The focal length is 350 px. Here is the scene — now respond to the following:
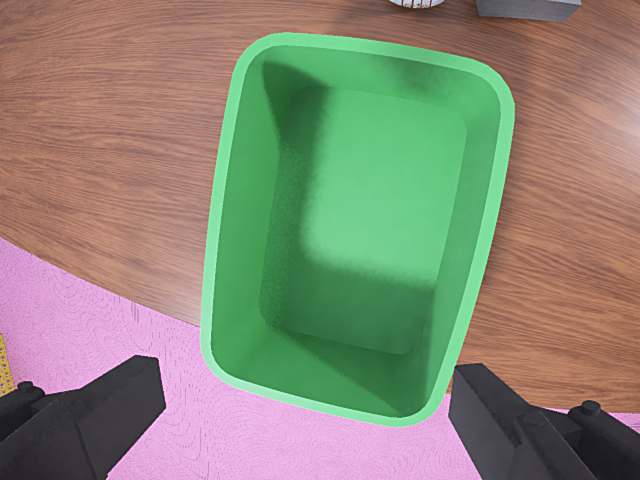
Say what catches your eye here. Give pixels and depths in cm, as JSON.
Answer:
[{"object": "bin", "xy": [351, 222], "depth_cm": 25.2}]

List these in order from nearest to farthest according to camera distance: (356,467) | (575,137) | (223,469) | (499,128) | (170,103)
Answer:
(499,128), (575,137), (170,103), (356,467), (223,469)

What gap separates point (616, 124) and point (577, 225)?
92mm

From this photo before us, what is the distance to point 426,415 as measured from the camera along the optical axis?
17.8 centimetres

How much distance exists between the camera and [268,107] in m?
0.210

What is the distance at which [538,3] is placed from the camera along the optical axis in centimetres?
17.5

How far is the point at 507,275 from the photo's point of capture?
23.8 cm

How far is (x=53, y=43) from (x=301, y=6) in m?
0.313

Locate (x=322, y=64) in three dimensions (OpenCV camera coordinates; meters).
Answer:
(0.001, -0.101, 0.186)

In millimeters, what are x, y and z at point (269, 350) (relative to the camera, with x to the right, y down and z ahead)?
(-36, 78, 238)

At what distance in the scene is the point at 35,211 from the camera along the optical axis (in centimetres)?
32.7

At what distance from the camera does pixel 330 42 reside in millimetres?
157

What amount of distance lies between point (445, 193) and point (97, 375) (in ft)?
6.208

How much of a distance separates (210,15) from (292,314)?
0.262m

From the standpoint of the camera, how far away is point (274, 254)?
268 mm

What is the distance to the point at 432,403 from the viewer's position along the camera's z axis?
0.176 metres

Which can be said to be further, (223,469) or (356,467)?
(223,469)

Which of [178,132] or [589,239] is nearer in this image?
[589,239]
